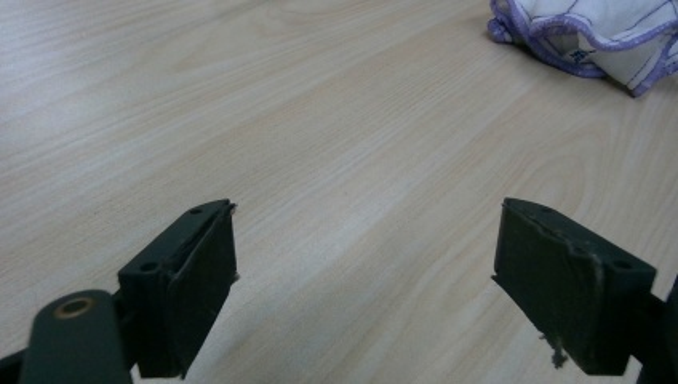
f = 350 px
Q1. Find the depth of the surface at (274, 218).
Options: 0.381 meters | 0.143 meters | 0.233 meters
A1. 0.143 meters

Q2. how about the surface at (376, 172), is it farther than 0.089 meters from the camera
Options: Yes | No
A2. Yes

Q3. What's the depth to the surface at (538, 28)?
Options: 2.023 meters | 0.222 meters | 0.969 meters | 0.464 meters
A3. 0.222 meters

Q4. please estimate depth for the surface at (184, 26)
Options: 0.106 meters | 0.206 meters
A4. 0.206 meters

